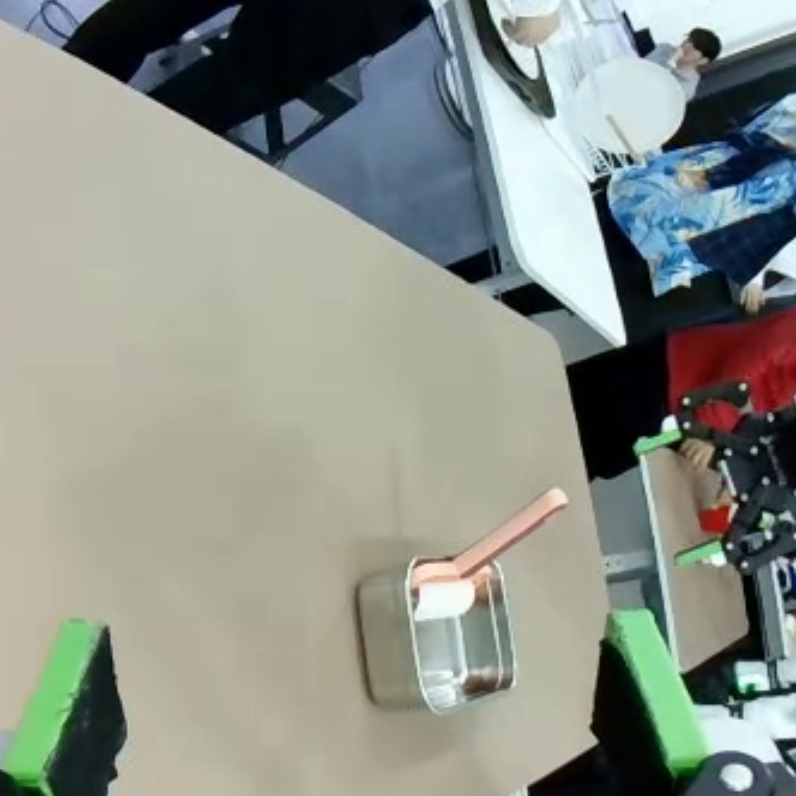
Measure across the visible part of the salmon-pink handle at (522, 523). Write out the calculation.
True size: about 11.0 cm
Edges: (455, 571), (565, 493)
Apparent size = sqrt((565 - 455)^2 + (571 - 493)^2) = 135 px
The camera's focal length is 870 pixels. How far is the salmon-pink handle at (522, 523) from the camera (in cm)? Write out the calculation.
Depth = focal length * true size / apparent size = 870 * 11.0 / 135 = 70.9 cm
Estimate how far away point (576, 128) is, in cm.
194.1
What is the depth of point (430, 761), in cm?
71.0
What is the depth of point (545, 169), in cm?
161.1
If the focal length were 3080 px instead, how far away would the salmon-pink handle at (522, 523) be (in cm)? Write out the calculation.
Depth = focal length * true size / apparent size = 3080 * 11.0 / 135 = 251.0 cm
